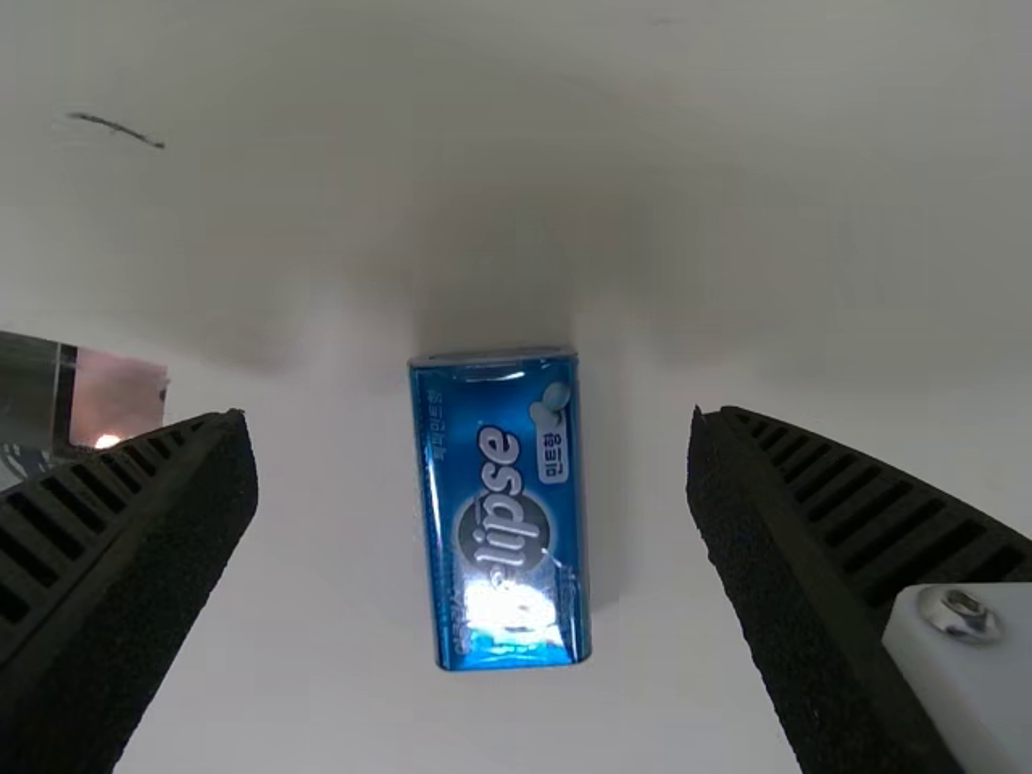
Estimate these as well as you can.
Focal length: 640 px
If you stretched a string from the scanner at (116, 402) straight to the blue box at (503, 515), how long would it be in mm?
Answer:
107 mm.
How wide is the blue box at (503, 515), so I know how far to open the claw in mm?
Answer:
37 mm.
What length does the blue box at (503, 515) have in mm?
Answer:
75 mm.
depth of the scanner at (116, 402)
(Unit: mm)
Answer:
165 mm.
